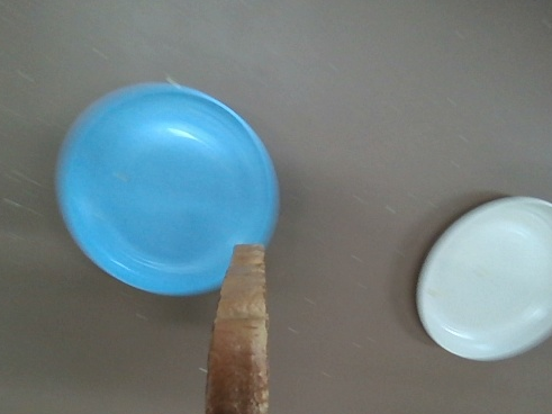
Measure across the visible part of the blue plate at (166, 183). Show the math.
Real size ≈ 19.7 cm
Edge pixels: (87, 256), (241, 119)
Size in the image = √((241 − 87)² + (256 − 119)²) = 206 px
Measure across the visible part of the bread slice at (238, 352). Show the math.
Real size ≈ 1.7 cm
Edge pixels: (209, 352), (265, 352)
Size in the image = 265 − 209 = 56 px
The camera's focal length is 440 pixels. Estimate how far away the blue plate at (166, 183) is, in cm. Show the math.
Depth = focal length × real size ÷ size in the image = 440 × 19.7 ÷ 206 = 42.1 cm
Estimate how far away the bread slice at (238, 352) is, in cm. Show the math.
Depth = focal length × real size ÷ size in the image = 440 × 1.7 ÷ 56 = 13.4 cm
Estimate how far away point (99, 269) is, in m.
0.456
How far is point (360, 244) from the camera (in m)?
0.480
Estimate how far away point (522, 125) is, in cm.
45.0
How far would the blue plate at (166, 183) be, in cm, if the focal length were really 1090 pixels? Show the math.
Depth = focal length × real size ÷ size in the image = 1090 × 19.7 ÷ 206 = 104.2 cm
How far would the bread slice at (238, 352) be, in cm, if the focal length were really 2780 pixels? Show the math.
Depth = focal length × real size ÷ size in the image = 2780 × 1.7 ÷ 56 = 84.4 cm
